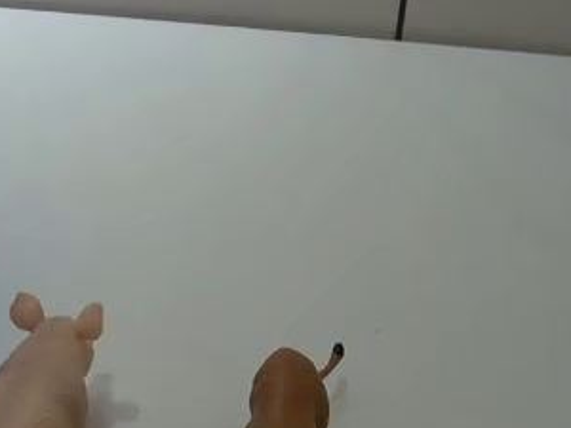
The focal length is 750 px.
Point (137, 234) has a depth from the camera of 34.1 centimetres.
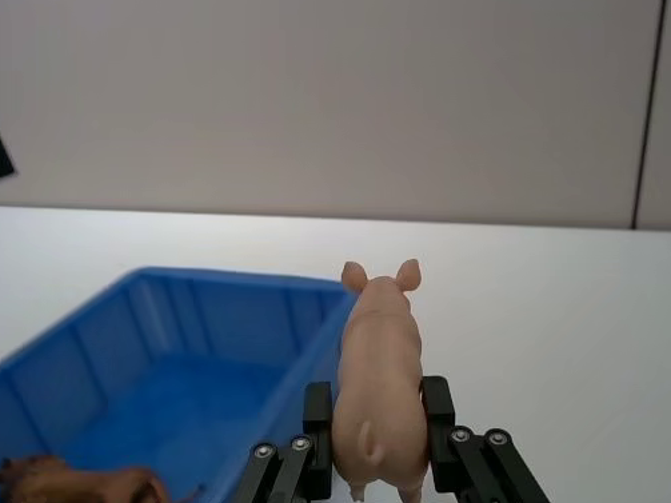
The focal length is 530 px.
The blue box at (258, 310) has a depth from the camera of 35.3 centimetres.
